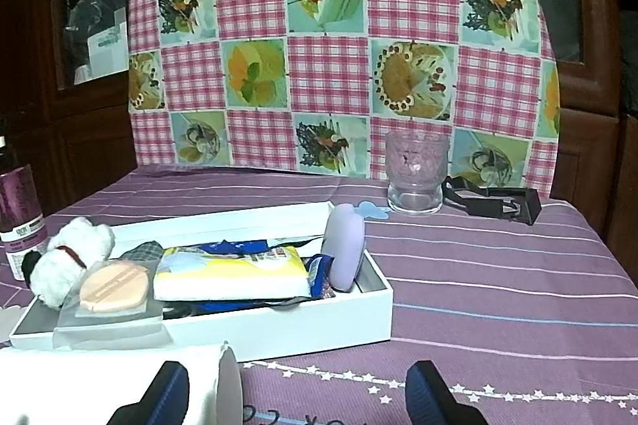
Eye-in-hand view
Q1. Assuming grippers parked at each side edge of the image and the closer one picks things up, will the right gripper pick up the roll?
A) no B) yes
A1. A) no

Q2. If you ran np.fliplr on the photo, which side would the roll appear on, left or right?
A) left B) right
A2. B) right

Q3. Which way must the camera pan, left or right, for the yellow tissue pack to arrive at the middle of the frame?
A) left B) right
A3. A) left

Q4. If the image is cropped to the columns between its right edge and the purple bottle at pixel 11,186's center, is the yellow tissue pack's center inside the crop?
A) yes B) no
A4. A) yes

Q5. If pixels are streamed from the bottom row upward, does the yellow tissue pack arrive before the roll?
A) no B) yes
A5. A) no

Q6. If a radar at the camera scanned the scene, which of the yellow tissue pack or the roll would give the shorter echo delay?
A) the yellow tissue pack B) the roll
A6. B) the roll

